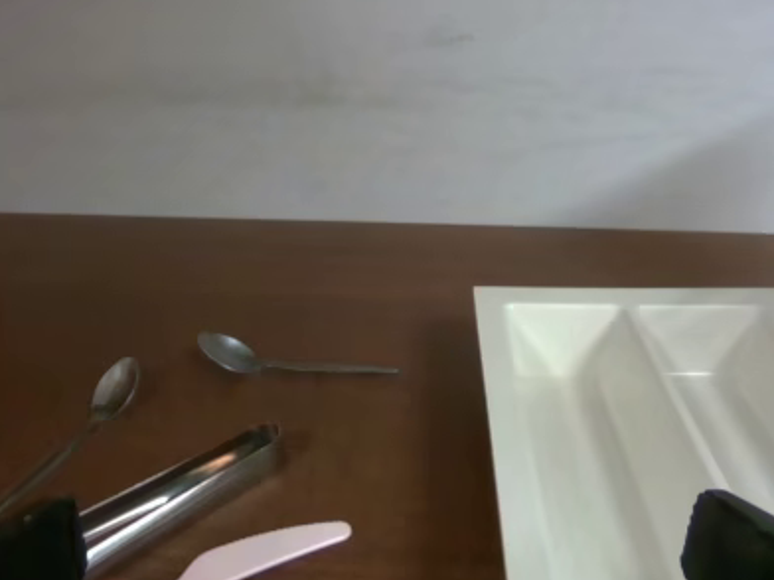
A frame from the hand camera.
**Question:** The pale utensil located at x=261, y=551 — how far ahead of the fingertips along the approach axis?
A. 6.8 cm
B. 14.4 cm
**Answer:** B

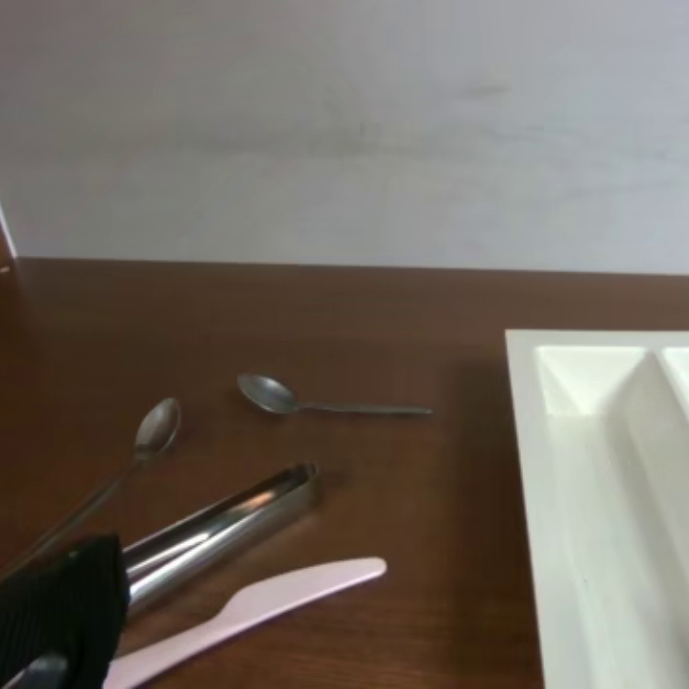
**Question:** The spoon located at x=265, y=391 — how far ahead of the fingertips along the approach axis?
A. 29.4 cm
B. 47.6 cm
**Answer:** A

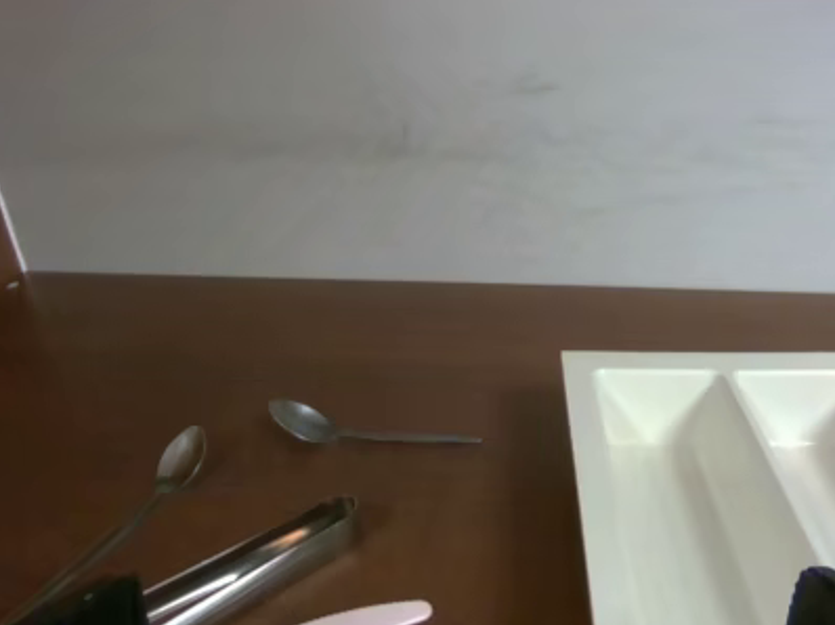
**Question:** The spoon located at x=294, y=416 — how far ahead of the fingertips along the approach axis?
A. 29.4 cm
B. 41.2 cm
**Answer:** A

